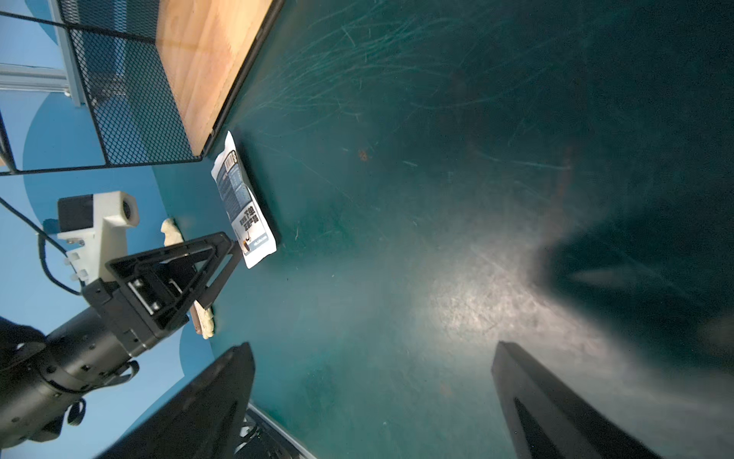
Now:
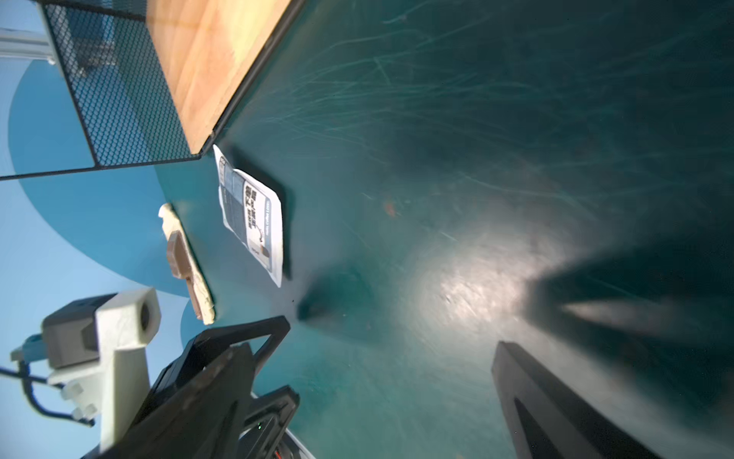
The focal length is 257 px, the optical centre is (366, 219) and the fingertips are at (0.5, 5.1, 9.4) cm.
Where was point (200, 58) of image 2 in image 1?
[202, 61]
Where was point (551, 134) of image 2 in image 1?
[470, 52]
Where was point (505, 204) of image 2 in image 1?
[448, 120]
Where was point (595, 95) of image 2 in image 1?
[494, 12]
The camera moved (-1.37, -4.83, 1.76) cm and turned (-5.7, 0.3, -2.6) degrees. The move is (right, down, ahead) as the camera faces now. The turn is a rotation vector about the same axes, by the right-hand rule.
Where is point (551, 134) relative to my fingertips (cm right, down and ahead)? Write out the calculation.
Match in image 1: (470, 52)
Lens distortion: small, but non-square pixels can throw off triangulation
Depth ≈ 8.5 cm
Right of the camera ≈ 6.1 cm
Down from the camera ≈ -2.6 cm
Offset = (right, down, depth) − fingertips = (6.1, -2.6, 8.5) − (0.5, 5.1, 9.4) = (5.6, -7.7, -0.9) cm
Between the fingers? no
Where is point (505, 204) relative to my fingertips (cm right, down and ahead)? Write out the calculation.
Match in image 1: (448, 120)
Lens distortion: small
With the camera's turn undone = (448, 120) rotated by (5.7, -0.3, 2.6) degrees = (455, 94)
Shift in y = 94 − 204 = -110 px
Pixels from centre = 94 − 219 = -125 px
Depth = (focal length × move down − pixels from centre × move ahead) / shift = (257 × (-4.83) − (-125) × 1.76) / (-110) = (-1241.31 − (-220)) / (-110) = -1021.31 / (-110) = 9.3 cm
Right of the camera = (x − centre x) × depth / focal length = (505 − 366) × 9.3 / 257 = 5.0 cm
Down from the camera = (y − centre y) × depth / focal length = (204 − 219) × 9.3 / 257 = -0.5 cm
Offset = (right, down, depth) − fingertips = (5.0, -0.5, 9.3) − (0.5, 5.1, 9.4) = (4.5, -5.6, -0.1) cm
Between the fingers? no
